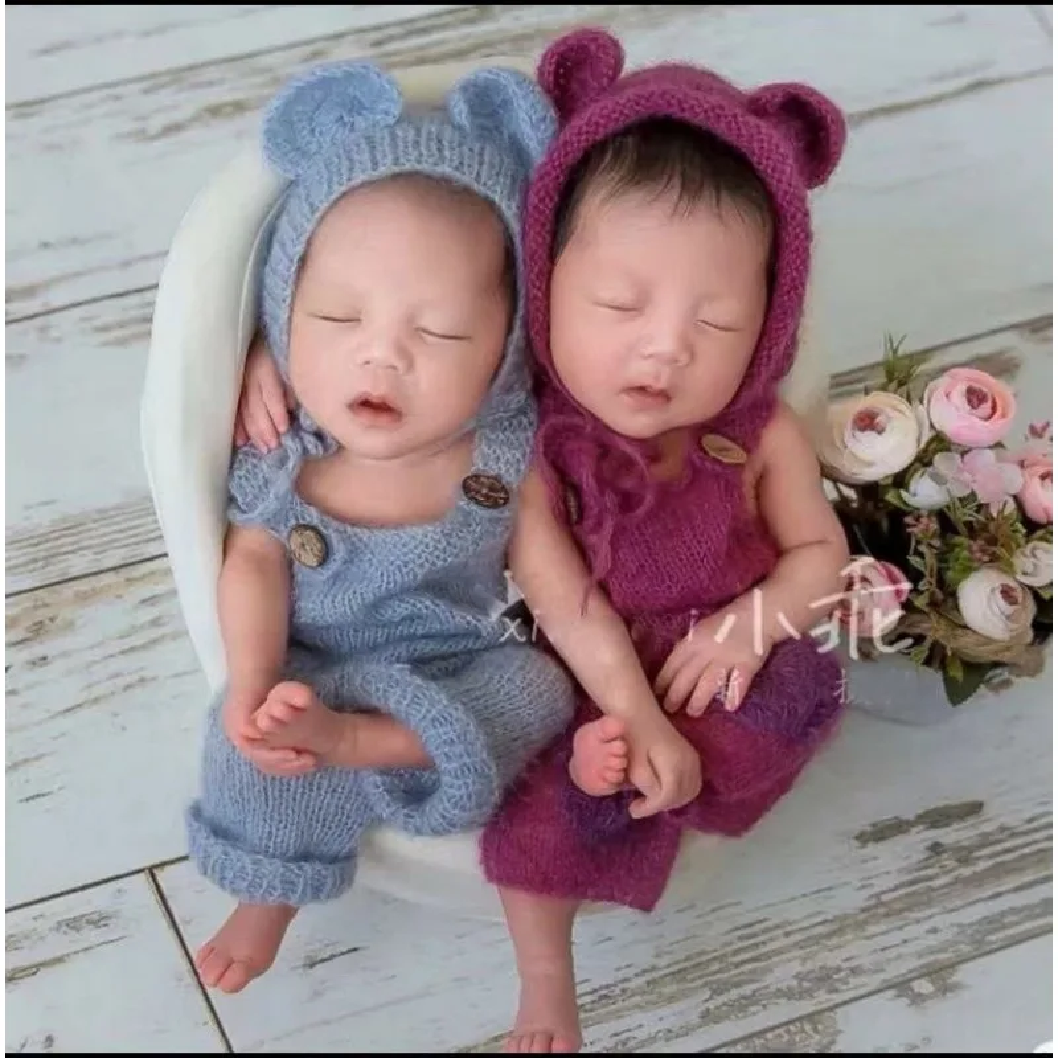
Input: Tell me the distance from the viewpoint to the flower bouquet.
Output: 48.9 inches
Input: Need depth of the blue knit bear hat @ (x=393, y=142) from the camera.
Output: 43.1 inches
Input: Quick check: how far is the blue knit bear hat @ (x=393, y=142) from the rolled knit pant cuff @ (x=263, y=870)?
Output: 13.7 inches
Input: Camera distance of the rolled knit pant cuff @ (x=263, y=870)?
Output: 46.0 inches
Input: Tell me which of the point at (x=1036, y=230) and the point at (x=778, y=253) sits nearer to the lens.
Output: the point at (x=778, y=253)
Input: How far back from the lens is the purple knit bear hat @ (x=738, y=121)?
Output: 42.6 inches
